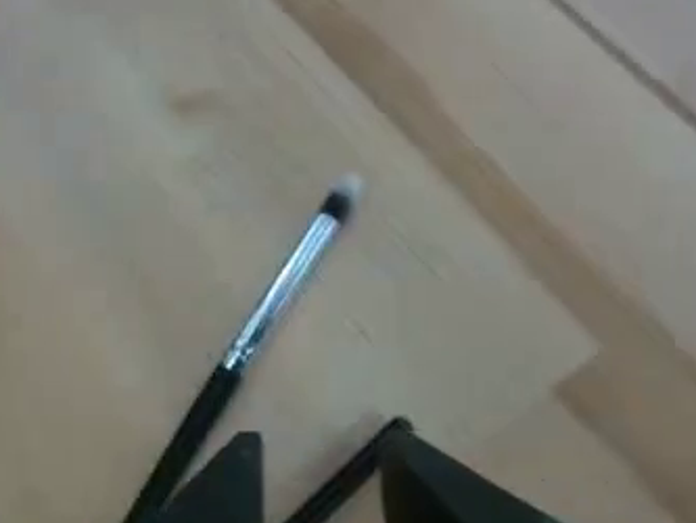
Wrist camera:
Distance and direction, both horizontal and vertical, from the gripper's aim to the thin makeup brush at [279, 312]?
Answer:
Left by 0.3 inches, up by 0.4 inches.
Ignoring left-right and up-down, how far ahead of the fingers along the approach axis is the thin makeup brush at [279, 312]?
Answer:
About 2.0 inches.
